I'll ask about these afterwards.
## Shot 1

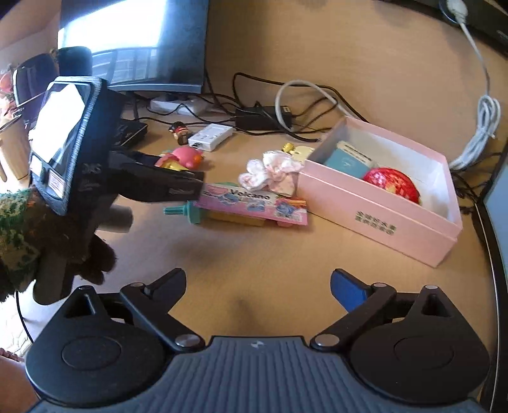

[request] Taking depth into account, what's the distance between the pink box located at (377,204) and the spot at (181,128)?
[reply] 363 mm
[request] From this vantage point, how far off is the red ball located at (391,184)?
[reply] 236 mm
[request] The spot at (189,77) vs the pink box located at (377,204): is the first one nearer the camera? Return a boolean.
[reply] false
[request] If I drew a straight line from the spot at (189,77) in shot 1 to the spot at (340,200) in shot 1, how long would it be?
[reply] 333 mm
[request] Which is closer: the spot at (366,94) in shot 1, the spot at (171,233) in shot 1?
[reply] the spot at (171,233) in shot 1
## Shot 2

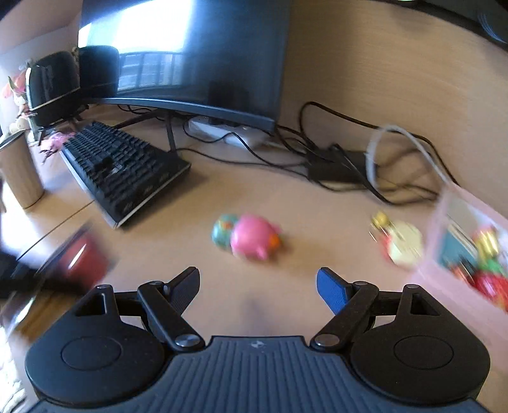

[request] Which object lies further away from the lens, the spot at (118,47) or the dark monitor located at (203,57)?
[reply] the spot at (118,47)
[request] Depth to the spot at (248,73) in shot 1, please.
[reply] 456 mm
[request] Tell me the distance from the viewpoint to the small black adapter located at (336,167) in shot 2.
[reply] 348 mm
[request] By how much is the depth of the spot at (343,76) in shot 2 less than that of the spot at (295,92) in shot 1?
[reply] 118 mm
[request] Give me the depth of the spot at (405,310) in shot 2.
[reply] 63 mm
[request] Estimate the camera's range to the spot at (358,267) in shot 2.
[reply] 247 mm
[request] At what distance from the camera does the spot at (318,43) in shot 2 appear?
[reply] 310 mm
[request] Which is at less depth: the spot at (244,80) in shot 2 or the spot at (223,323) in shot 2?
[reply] the spot at (223,323) in shot 2
